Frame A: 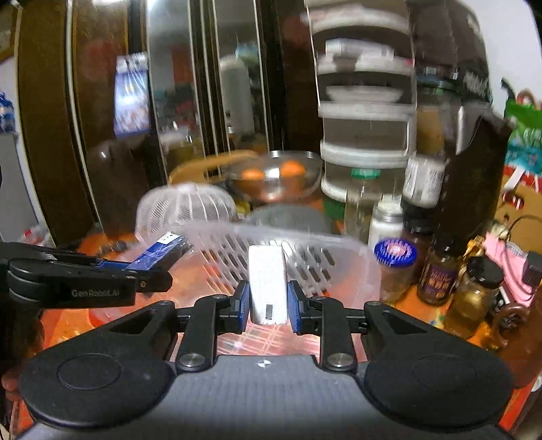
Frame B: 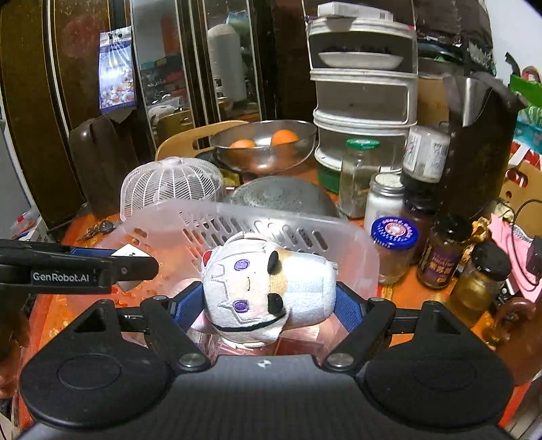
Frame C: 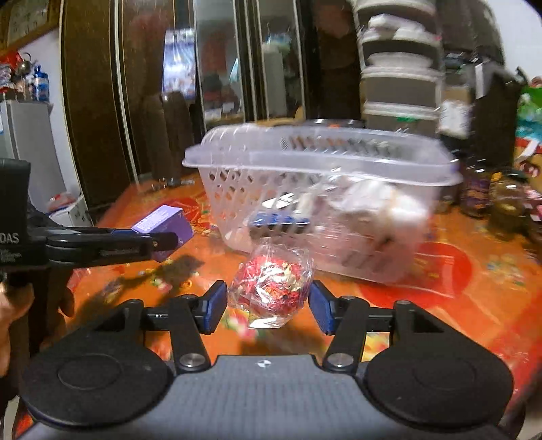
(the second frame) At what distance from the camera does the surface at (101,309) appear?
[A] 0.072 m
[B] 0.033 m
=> [A]
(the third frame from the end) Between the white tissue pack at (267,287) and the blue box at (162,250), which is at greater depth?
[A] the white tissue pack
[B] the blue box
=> [B]
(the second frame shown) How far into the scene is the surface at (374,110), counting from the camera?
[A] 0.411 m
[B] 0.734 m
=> [A]
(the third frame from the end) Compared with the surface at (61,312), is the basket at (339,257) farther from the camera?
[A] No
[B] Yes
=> [A]
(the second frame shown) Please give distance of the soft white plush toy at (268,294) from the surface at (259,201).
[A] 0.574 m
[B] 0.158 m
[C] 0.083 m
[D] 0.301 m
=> [D]
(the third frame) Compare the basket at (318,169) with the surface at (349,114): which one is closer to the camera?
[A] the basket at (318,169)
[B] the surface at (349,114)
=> [A]
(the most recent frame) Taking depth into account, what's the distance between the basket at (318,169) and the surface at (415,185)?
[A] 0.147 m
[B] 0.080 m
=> [B]
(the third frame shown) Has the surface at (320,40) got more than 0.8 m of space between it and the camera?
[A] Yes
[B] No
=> [A]
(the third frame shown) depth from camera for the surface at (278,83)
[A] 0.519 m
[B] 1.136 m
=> [B]
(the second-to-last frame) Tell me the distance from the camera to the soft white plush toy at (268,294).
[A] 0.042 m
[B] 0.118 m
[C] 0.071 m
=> [B]
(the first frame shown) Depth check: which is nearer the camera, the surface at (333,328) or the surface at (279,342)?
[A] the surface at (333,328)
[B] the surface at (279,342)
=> [A]
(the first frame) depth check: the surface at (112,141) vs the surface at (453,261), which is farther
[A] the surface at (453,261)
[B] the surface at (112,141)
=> [B]
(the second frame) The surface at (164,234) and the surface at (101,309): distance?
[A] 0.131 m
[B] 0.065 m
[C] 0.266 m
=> [C]
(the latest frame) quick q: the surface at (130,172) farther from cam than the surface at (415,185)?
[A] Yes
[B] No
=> [A]
